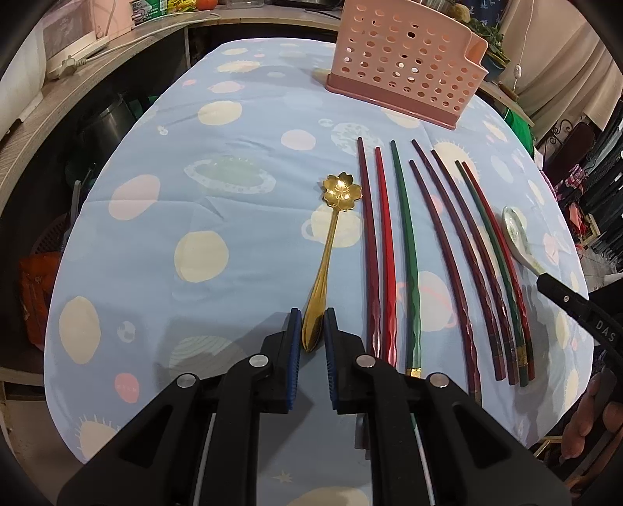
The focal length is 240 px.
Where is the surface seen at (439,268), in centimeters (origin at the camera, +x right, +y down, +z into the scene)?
(9.1, 1.2, 15.5)

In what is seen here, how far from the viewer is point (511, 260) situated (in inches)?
6.62

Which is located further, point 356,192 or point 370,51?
point 370,51

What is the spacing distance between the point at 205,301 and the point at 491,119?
583 mm

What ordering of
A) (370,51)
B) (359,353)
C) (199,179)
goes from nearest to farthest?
(359,353), (199,179), (370,51)

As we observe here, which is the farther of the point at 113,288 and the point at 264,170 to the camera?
the point at 264,170

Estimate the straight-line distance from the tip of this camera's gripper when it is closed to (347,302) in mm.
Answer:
22

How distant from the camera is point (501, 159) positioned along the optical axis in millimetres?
255

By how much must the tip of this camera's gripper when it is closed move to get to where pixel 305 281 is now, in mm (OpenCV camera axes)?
(-4, -18, 7)

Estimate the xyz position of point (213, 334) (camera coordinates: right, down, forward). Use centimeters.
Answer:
(-5.3, 4.4, 11.6)

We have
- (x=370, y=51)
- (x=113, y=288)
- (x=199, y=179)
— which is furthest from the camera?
(x=370, y=51)

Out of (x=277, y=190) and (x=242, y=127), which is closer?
(x=277, y=190)

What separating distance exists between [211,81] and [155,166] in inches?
6.42

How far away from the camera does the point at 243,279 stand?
0.132 metres

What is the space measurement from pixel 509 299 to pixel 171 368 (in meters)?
0.255

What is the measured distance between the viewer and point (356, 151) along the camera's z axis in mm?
193

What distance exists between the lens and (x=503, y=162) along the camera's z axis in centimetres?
25.1

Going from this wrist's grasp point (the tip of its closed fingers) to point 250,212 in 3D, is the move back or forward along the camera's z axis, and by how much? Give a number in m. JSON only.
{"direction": "forward", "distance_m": 0.020}

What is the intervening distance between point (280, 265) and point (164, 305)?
0.074 m

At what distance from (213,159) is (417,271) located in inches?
6.82

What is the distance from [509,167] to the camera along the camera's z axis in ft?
0.817

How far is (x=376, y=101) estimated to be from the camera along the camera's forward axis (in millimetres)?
240

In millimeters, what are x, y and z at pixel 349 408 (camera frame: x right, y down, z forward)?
(12, 49, 62)

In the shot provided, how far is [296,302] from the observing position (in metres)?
0.131

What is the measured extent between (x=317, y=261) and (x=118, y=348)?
137mm

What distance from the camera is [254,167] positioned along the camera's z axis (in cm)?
16.9

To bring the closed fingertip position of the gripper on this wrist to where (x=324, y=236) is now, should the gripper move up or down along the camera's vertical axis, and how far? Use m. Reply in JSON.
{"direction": "up", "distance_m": 0.045}
